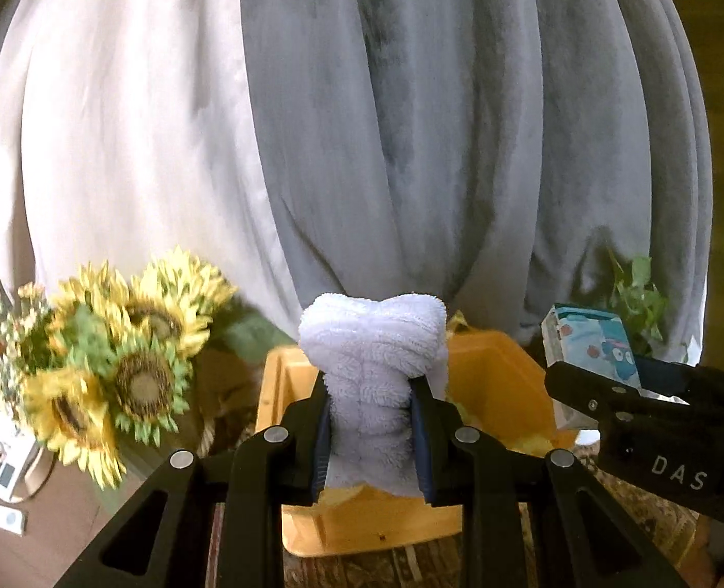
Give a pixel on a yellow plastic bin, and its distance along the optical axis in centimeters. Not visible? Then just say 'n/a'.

(499, 373), 36.5 centimeters

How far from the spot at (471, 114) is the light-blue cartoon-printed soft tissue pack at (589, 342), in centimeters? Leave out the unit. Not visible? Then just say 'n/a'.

31.7

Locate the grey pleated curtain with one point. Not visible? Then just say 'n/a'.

(452, 125)

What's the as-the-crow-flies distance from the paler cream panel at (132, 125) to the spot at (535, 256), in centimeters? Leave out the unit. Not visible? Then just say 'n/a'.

58.4

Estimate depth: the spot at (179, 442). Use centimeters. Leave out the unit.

24.1

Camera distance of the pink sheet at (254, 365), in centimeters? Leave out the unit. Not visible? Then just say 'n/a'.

n/a

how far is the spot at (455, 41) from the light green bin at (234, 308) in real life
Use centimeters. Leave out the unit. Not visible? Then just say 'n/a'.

n/a

